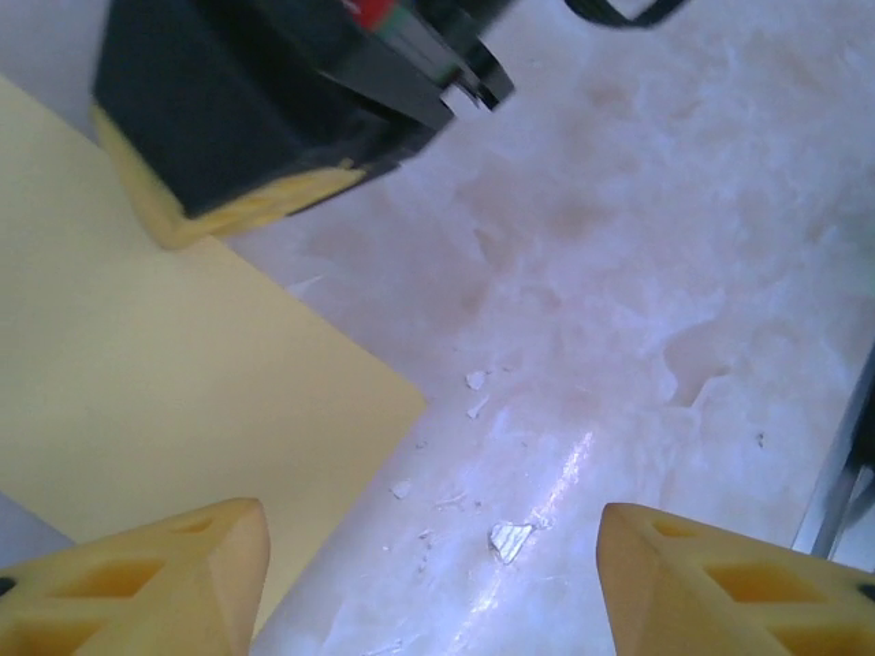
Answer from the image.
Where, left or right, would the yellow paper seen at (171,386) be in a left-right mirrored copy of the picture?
right
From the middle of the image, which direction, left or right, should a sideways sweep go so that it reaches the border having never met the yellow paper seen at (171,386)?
right
